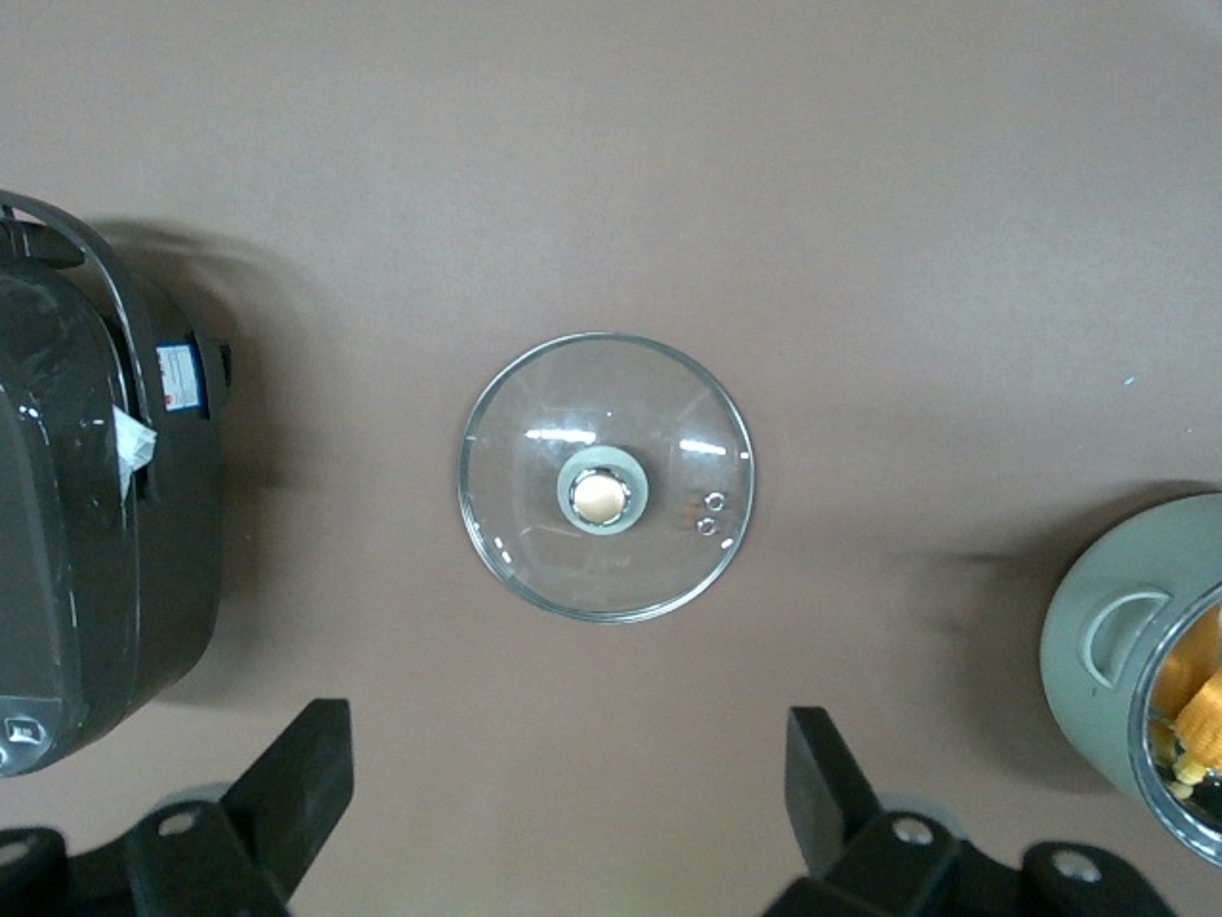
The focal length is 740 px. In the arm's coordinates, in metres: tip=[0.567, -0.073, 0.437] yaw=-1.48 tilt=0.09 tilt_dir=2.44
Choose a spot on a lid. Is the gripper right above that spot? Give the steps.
Lid: at (608, 459)
Going straight down, the gripper lands at: (638, 466)
Error right in the image ≈ -0.022 m
Error up in the image ≈ 0.007 m
Image right, in the arm's axes = (cos(yaw), sin(yaw)) = (cos(-1.48), sin(-1.48)) = (0.091, -0.996)
Image up, in the arm's axes = (-sin(yaw), cos(yaw)) = (0.996, 0.091)
Move = error right × image right + error up × image up = -0.022 × (0.091, -0.996) + 0.007 × (0.996, 0.091) = (0.005, 0.023) m
New position = tip + move = (0.567, -0.073) + (0.005, 0.023) = (0.572, -0.050) m
Distance to move = √(0.005² + 0.023²) = 0.024 m
Lined up (within 0.02 m)? 0.024 ≥ 0.02, so no
